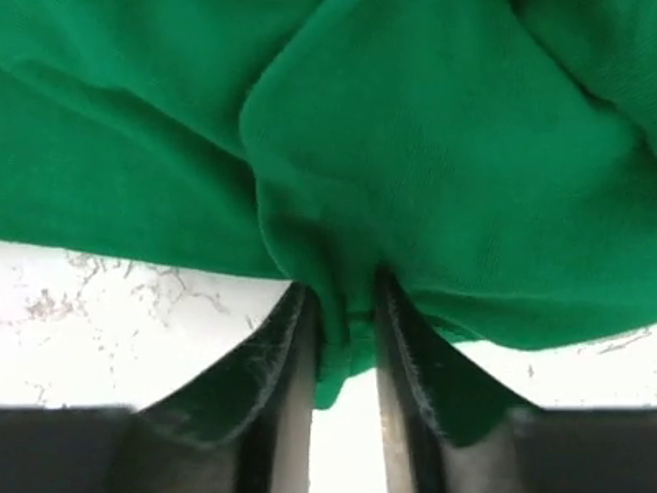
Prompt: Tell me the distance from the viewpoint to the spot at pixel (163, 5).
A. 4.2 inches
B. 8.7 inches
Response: A.

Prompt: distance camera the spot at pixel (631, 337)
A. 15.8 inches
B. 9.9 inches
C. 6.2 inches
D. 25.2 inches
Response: C.

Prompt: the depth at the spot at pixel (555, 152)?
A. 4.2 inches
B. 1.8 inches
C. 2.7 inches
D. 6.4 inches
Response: A.

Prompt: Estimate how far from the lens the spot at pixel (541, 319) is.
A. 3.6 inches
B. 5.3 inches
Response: B.

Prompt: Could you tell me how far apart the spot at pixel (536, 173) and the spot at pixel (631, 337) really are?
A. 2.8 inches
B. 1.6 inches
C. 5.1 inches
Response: A.

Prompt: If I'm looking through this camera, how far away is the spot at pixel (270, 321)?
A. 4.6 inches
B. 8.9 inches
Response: A.

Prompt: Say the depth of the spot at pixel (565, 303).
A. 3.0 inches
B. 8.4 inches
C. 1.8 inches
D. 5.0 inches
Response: D.

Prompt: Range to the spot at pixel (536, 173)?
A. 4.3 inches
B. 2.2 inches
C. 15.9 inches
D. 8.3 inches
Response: A.

